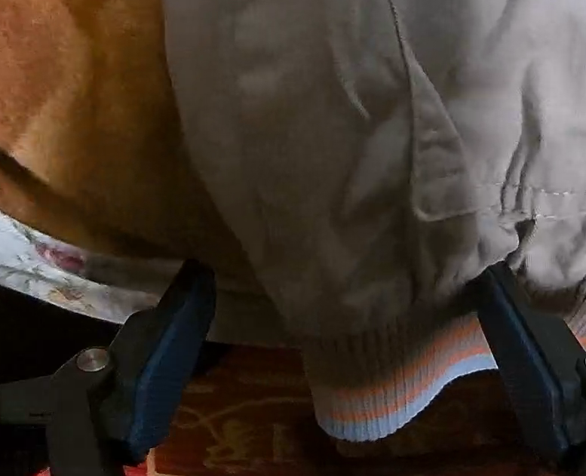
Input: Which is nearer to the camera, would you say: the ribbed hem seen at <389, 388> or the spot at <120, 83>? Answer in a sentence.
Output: Of the ribbed hem seen at <389, 388> and the spot at <120, 83>, the shallower in depth is the spot at <120, 83>.
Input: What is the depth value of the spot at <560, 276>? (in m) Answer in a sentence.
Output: The camera sees the spot at <560, 276> at a depth of 0.107m.
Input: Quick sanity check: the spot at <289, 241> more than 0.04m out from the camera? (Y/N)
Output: Y
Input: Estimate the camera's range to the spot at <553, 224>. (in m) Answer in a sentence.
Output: Seen from the camera, the spot at <553, 224> lies at a depth of 0.096m.
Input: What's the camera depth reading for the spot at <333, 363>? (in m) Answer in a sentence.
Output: In camera coordinates, the spot at <333, 363> has a depth of 0.107m.
